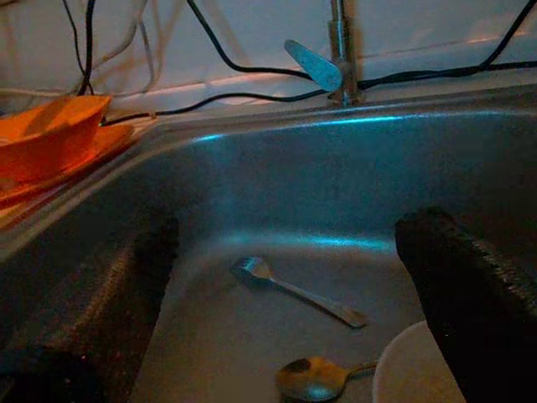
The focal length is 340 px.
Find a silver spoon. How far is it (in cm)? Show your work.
Pixel: (256, 266)
Edge pixels: (240, 259), (366, 321)
Apparent size = sqrt((366 - 240)^2 + (321 - 259)^2) = 140 px
Physical size ≈ 17.8 cm
Depth = focal length * physical size / apparent size = 340 * 17.8 / 140 = 43.2 cm
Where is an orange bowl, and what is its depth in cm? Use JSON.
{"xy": [47, 138], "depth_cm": 35.2}
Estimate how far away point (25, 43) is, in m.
0.546
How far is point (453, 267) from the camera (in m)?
0.075
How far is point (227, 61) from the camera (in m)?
0.421
